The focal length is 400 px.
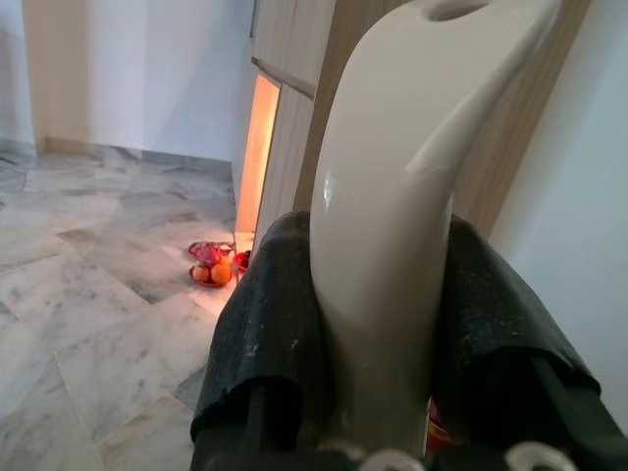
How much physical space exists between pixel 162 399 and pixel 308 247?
1.001 metres

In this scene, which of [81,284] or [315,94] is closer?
[315,94]

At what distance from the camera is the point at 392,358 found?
6.1 centimetres

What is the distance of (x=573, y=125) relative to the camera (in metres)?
0.742

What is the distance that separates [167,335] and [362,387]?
1.164m

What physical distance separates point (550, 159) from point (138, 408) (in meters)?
1.017

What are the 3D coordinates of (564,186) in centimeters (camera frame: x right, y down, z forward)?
(46.4, -8.3, 73.5)

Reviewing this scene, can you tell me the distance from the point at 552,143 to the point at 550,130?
0.025 metres

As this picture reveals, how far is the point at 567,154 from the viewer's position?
74.3 cm

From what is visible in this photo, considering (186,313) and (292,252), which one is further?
(186,313)

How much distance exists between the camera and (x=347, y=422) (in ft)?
0.213

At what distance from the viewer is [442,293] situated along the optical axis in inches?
2.47

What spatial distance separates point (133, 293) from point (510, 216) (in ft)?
3.569

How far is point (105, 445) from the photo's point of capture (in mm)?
804

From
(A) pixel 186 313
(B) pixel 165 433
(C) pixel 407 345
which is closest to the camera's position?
(C) pixel 407 345

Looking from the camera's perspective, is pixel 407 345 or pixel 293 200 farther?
pixel 293 200

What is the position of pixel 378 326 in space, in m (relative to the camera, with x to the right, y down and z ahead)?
(0.009, 0.014, 0.059)

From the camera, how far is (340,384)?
0.063 metres

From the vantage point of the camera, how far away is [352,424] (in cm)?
6.5

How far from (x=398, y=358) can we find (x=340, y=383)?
1.0 centimetres

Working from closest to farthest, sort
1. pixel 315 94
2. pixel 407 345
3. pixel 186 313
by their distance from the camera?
pixel 407 345 → pixel 315 94 → pixel 186 313

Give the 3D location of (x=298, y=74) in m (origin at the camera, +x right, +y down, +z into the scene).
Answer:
(-0.033, -0.315, 0.793)

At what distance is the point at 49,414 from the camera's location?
83.9 centimetres
